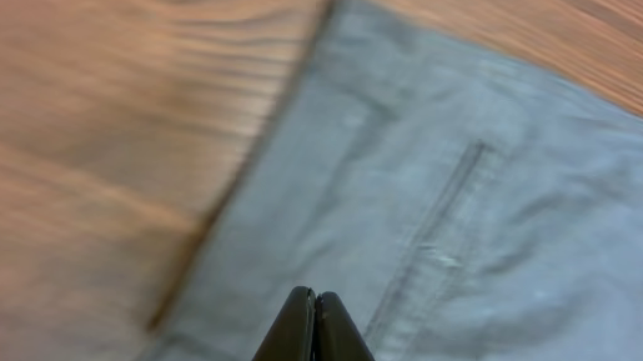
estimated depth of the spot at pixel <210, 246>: 21 cm
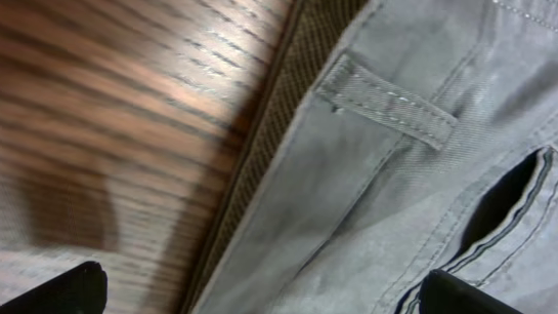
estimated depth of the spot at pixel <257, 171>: 11 cm
